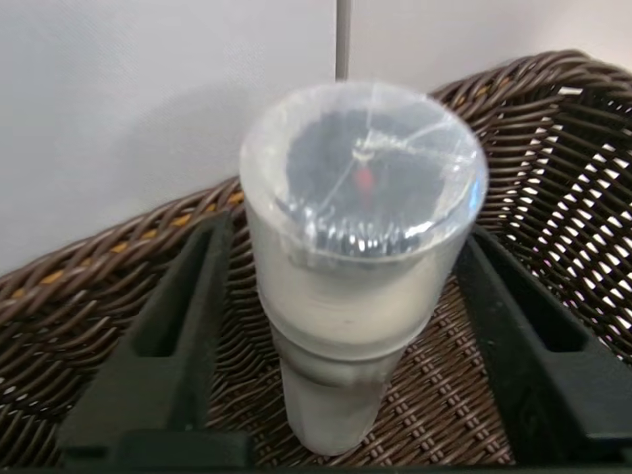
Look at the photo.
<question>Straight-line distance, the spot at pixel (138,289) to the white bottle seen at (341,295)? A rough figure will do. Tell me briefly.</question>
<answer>The distance is about 91 millimetres.</answer>
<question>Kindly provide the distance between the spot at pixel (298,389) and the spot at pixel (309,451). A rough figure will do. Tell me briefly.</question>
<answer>They're about 82 millimetres apart.</answer>
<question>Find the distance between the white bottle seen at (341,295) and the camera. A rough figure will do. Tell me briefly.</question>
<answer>Close to 78 millimetres.</answer>
